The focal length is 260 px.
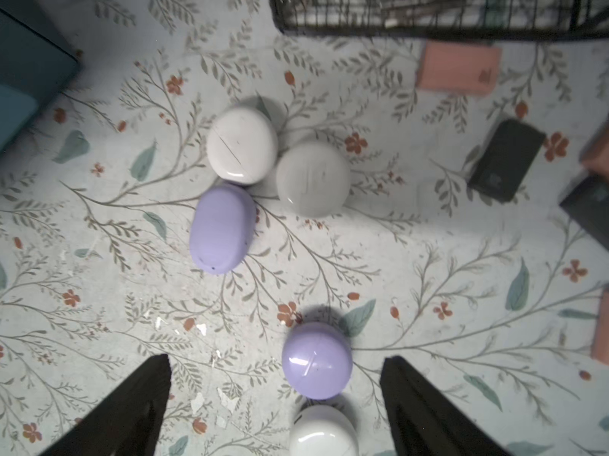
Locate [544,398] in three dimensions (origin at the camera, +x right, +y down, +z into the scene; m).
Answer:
(0.166, 0.111, 0.200)

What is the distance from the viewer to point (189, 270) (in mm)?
191

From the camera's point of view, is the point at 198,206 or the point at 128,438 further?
the point at 198,206

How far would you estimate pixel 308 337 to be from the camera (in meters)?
0.18

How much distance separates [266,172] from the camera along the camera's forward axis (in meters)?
0.17

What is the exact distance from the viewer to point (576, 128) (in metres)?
0.18

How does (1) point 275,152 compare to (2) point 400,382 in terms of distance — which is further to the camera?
(1) point 275,152

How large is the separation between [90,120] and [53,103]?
33 mm

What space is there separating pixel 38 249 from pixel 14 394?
0.12m

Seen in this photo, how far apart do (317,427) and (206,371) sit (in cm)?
9.1

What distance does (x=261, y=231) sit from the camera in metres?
0.19

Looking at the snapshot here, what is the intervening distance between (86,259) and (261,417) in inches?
7.22

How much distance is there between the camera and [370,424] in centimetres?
20.2

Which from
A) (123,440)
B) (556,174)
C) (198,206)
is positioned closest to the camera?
(123,440)

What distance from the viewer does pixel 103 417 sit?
61mm

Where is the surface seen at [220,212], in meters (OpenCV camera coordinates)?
(-0.055, -0.010, 0.161)

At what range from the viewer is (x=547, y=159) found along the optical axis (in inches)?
7.31
